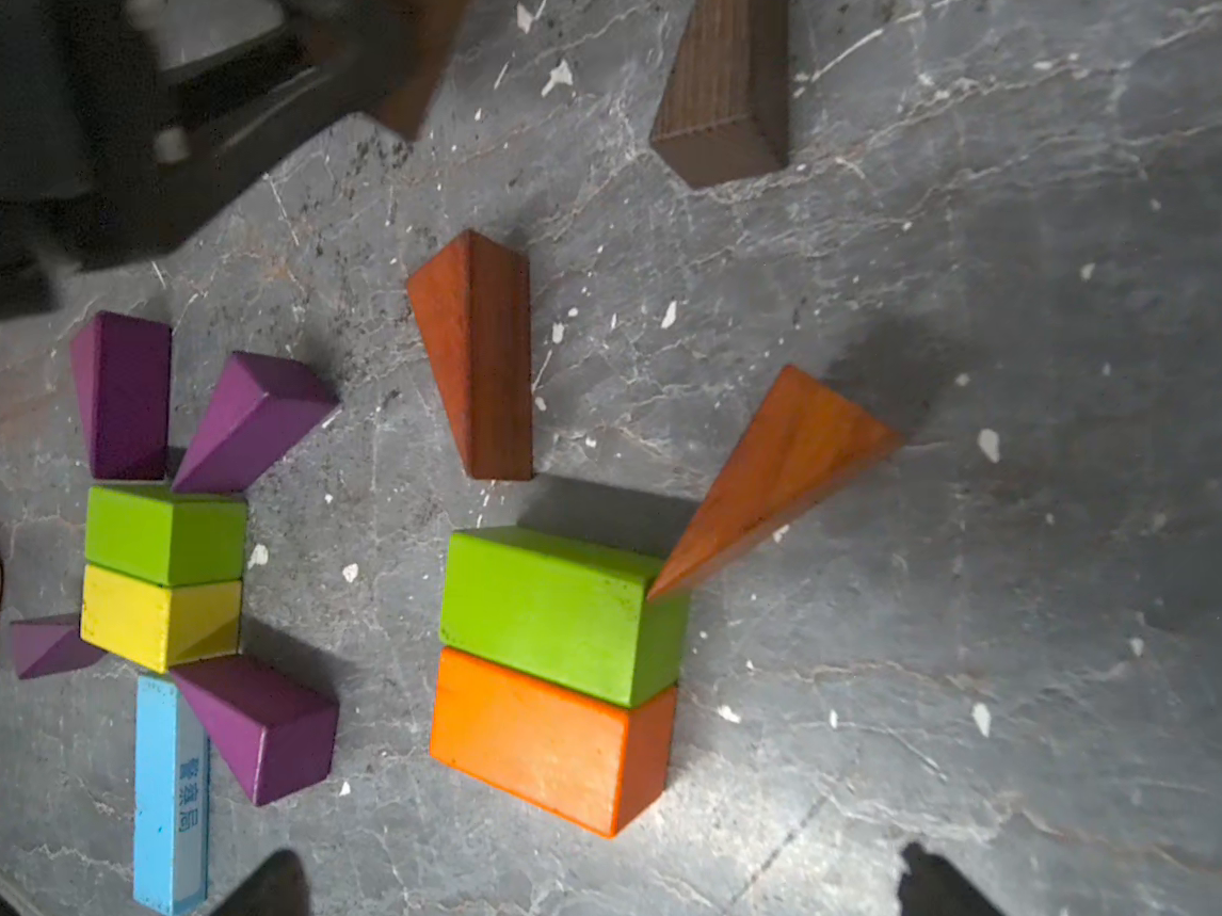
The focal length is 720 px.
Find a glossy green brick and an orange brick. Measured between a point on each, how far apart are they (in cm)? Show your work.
Glossy green brick: at (543, 605), depth ~ 18.2 cm
Orange brick: at (572, 752), depth ~ 17.7 cm
Offset across the image ~ 3.4 cm
Depth offset = 18.2 - 17.7 = 0.5 cm
Distance = sqrt(offset across the image**2 + depth offset**2) = sqrt(3.4**2 + 0.5**2) = 3.4 cm
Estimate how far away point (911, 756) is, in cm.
16.7
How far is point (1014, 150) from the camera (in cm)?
16.0
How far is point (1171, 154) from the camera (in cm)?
14.6
